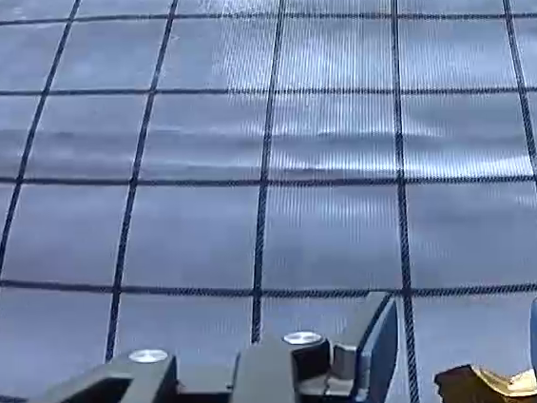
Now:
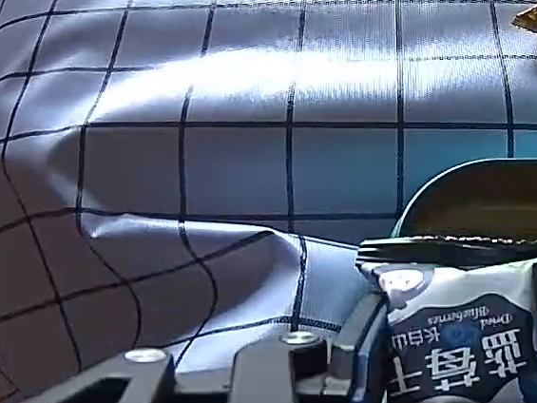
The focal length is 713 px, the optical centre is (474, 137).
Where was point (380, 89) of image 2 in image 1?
out of view
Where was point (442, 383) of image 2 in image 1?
moved
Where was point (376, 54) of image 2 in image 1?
out of view
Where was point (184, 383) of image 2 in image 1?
on the gripper
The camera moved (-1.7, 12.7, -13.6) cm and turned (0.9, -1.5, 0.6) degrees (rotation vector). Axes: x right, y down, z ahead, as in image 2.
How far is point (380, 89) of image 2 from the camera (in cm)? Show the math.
In image 1: out of view, so can't triangulate
Depth ≈ 26.3 cm
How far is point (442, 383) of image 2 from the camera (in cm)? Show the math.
In image 1: it moved, so can't triangulate
Depth ≈ 12.2 cm
